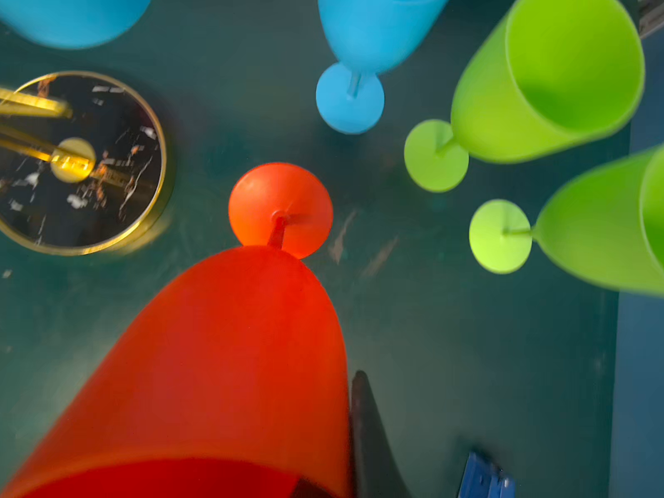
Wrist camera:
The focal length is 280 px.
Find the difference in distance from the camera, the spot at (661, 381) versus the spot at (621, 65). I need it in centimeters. Measured from the camera, the spot at (661, 381) sits behind the spot at (621, 65) by 16.5 centimeters.
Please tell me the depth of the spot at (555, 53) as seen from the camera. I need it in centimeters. The depth of the spot at (555, 53) is 17.0 centimeters.
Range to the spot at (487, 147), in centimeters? The spot at (487, 147) sits 18.3 centimeters from the camera.
